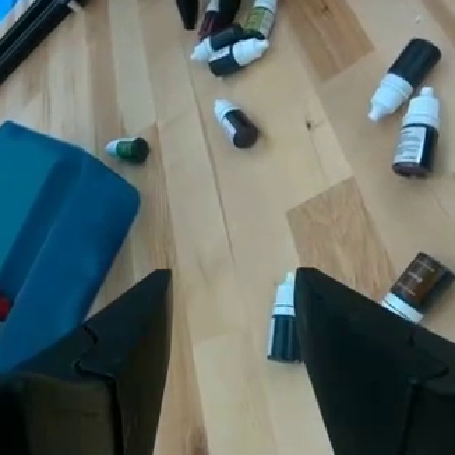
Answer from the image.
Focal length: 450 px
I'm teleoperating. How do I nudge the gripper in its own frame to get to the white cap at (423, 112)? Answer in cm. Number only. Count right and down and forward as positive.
[10.5, -2.5, 13.6]
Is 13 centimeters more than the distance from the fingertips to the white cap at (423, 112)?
no
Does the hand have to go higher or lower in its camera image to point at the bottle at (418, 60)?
up
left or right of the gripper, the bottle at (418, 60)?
right
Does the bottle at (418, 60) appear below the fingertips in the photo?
no
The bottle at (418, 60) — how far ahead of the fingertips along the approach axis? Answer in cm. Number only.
15.8
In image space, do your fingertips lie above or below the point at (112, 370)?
above
